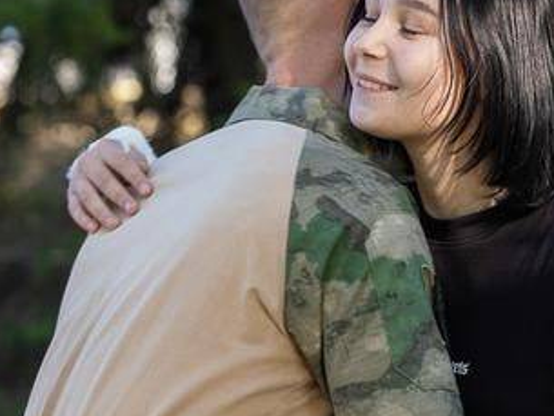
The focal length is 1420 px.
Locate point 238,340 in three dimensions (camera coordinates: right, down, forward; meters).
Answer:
(-0.05, 0.19, 2.01)

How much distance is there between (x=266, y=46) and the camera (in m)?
2.47

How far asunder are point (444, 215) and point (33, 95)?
631 centimetres

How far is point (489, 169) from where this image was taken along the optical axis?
2143 mm

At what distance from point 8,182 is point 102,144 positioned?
699 cm

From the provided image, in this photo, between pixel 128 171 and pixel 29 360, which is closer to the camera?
pixel 128 171

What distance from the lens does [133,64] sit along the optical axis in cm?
868

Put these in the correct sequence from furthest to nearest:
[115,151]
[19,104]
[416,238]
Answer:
[19,104] → [115,151] → [416,238]

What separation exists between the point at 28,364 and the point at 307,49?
7.40 metres

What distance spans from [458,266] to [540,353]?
0.20 metres

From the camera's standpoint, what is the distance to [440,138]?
7.08 ft

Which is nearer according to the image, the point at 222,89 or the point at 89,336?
the point at 89,336

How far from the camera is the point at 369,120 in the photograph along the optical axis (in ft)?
7.02

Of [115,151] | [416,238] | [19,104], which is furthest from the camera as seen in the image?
[19,104]

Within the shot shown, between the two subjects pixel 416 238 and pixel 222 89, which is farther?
pixel 222 89

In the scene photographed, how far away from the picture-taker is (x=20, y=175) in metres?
9.51

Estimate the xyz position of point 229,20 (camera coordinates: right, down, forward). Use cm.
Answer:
(-29, -116, 880)

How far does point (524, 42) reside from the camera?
6.82 ft

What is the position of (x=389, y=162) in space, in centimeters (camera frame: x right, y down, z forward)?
(18, -7, 230)

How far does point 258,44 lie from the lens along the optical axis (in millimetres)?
2508

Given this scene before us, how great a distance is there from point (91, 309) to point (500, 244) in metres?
0.62

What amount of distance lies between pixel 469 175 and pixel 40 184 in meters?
7.23

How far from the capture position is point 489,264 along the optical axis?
2.12 meters
